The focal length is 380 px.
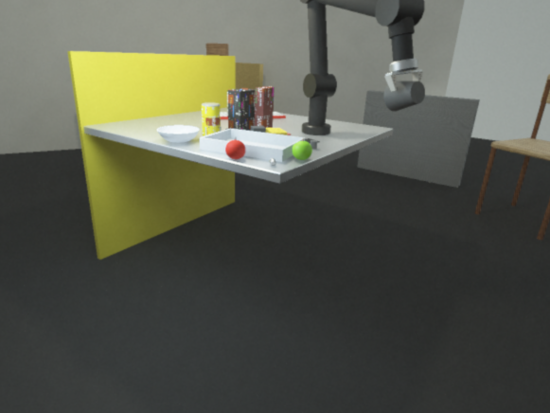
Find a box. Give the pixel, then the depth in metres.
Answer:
(241, 109), 1.390 metres

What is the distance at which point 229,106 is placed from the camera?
140.7 cm

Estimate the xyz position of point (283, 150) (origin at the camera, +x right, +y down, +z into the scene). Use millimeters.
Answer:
(25, -165, 1098)

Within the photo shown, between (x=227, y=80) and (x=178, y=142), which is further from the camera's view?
(x=227, y=80)

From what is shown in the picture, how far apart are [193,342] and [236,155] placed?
2.101 feet

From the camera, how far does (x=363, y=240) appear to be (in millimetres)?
2006

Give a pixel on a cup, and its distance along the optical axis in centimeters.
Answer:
(404,95), 108.5 centimeters

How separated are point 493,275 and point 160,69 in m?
1.79

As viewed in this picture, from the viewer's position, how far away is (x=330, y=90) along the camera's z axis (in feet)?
4.78

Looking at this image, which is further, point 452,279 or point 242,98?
point 452,279

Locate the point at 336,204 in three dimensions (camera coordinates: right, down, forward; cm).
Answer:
(40.4, -1.6, 247.7)

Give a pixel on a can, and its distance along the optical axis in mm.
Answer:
(210, 118), 1319 mm

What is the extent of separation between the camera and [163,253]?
1.78 meters

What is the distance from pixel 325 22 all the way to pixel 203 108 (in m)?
0.57

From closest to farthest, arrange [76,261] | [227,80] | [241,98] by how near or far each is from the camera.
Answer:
[241,98], [76,261], [227,80]

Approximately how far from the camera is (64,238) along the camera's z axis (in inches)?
73.80

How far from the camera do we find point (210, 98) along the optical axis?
2026mm

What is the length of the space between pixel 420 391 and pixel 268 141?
90.9 cm

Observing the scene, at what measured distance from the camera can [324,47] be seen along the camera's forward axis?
1.42m

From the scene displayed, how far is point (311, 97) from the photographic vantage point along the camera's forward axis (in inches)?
57.27

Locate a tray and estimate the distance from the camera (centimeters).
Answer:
[253, 139], 133.1 centimeters
